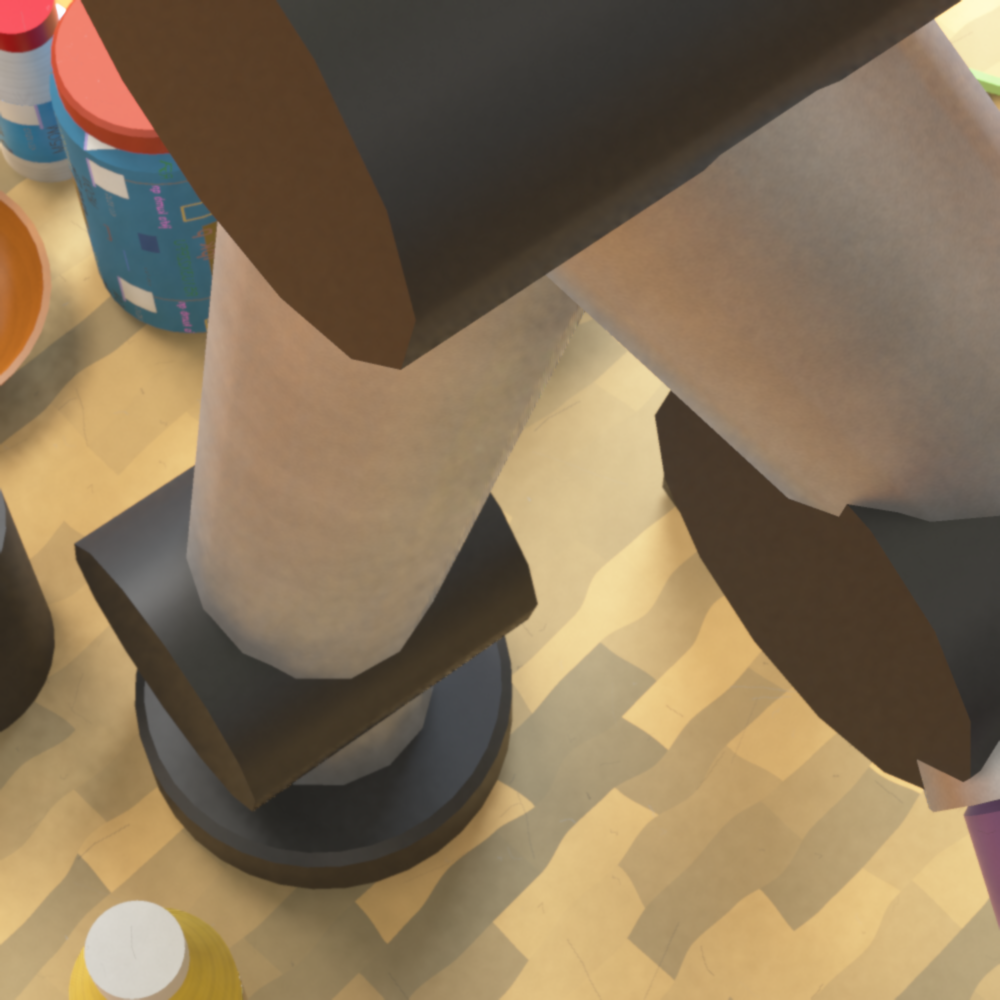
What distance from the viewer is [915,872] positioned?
0.97 m

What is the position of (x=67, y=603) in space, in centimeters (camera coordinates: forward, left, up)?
(101.9, 16.4, -3.9)

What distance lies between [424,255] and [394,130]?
0.069 feet

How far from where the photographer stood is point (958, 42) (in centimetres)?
112.4

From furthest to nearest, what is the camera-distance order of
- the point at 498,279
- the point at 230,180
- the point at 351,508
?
the point at 351,508 → the point at 230,180 → the point at 498,279

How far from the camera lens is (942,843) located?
97.9 centimetres

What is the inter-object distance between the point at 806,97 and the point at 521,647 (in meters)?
0.61

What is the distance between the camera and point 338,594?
0.72 m

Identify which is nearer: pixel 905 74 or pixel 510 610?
pixel 905 74

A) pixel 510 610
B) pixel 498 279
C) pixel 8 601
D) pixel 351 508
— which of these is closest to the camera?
pixel 498 279

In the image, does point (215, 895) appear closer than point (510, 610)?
No

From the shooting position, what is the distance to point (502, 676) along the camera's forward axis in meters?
0.97

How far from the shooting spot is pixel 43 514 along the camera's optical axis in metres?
1.03

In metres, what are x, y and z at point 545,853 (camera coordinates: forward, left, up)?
(0.978, -0.017, -0.128)

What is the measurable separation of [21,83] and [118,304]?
0.316ft

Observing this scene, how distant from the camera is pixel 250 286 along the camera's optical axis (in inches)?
20.72

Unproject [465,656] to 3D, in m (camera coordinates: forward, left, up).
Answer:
(0.879, 0.011, -0.051)

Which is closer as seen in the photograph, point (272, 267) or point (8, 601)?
point (272, 267)

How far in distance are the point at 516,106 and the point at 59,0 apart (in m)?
1.57

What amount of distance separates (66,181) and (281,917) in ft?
1.06

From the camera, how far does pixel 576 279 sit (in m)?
0.45

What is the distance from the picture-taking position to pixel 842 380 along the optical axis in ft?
1.55

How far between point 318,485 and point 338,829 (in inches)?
13.78
